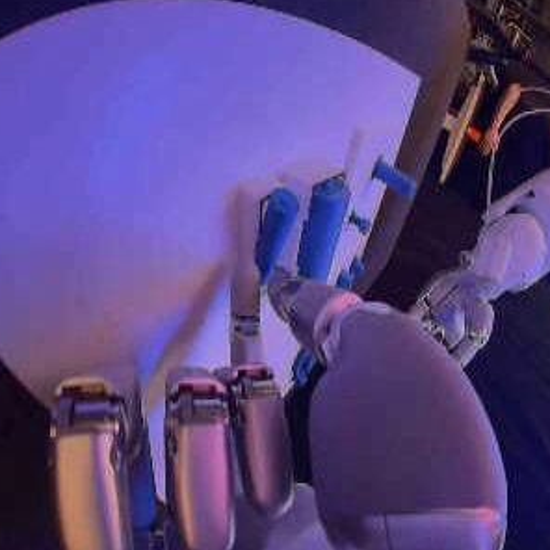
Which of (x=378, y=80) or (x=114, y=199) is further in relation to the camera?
(x=378, y=80)

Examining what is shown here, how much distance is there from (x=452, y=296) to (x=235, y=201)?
0.35 m

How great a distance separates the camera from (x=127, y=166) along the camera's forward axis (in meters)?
0.08

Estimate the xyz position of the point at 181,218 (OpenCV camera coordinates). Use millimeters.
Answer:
(-39, -20, 102)

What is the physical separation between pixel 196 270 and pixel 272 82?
80 millimetres

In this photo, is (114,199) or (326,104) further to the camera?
(326,104)

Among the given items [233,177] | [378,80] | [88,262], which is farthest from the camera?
[378,80]

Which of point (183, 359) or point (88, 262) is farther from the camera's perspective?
point (183, 359)

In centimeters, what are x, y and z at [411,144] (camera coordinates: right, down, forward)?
(20.6, -17.3, 34.4)

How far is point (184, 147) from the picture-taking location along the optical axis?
3.57 inches

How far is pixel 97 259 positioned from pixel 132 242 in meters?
0.01

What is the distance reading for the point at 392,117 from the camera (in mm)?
232

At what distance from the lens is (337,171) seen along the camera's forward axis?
15.3 centimetres

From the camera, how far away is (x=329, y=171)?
0.15 m

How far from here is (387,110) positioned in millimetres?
213

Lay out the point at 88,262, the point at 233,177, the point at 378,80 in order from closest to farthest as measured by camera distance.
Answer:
1. the point at 88,262
2. the point at 233,177
3. the point at 378,80

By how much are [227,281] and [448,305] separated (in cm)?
33.7

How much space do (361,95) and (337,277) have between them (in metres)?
0.18

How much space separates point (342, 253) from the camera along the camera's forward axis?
0.916 ft

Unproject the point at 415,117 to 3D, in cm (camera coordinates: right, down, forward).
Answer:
(19.2, -18.9, 30.7)

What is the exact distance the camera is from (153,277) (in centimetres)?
10.2

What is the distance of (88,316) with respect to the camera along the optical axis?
0.265 feet

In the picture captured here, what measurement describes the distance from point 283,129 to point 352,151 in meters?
0.09
